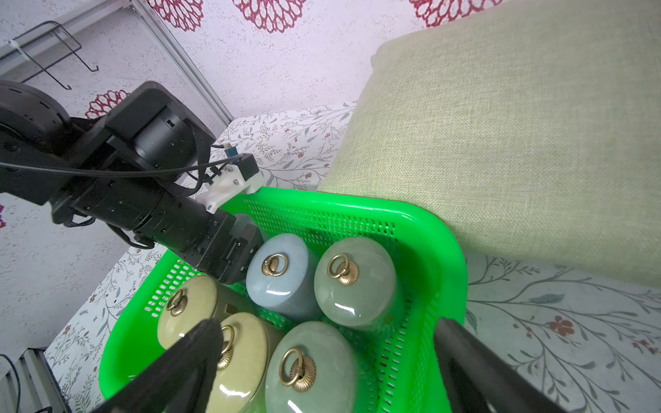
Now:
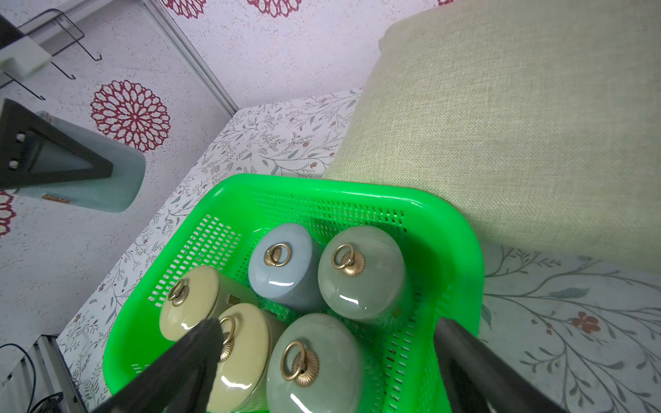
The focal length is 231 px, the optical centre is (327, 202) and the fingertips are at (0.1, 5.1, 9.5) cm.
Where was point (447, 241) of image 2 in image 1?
[434, 251]
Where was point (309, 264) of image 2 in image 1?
[305, 274]
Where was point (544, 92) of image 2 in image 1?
[519, 116]
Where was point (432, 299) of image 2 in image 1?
[422, 306]
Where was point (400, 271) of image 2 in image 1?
[392, 280]
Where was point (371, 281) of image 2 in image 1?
[364, 289]
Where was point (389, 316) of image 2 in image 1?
[381, 323]
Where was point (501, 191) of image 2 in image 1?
[482, 205]
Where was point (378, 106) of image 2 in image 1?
[371, 124]
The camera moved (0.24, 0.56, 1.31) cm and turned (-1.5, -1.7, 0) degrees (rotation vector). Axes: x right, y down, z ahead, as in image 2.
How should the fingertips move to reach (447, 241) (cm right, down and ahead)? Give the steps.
Same point in image 1: (434, 251)
Lens distortion: small
Without the rotation = (434, 251) rotated by (1.5, 1.7, 0) degrees = (442, 245)
Shift in x = 442 − 447 = -5 px, too small to triangulate
Estimated depth ≈ 19.1 cm
Right of the camera ≈ 9.9 cm
Down from the camera ≈ 3.0 cm
From the fingertips = (right, down, depth) − fingertips = (9.9, 3.0, 19.1) − (0.1, 5.1, 9.5) = (9.8, -2.1, 9.6) cm
Between the fingers? no
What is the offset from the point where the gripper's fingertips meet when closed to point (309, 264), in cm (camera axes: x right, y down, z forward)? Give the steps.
Same point in image 1: (305, 274)
Lens distortion: small
Without the rotation = (305, 274) rotated by (1.5, 1.7, 0) degrees = (312, 267)
Shift in x = 312 − 309 = 3 px, too small to triangulate
Estimated depth ≈ 23.3 cm
Right of the camera ≈ -1.8 cm
Down from the camera ≈ 5.9 cm
From the fingertips = (right, down, depth) − fingertips = (-1.8, 5.9, 23.3) − (0.1, 5.1, 9.5) = (-1.9, 0.8, 13.8) cm
Between the fingers? no
